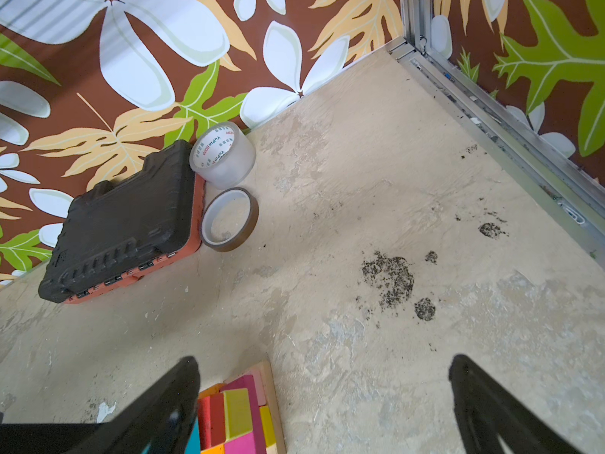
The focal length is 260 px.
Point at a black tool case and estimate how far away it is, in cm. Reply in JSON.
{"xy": [127, 223], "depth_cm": 37.4}
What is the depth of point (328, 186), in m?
0.342
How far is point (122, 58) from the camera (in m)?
0.361
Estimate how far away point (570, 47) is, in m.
0.235
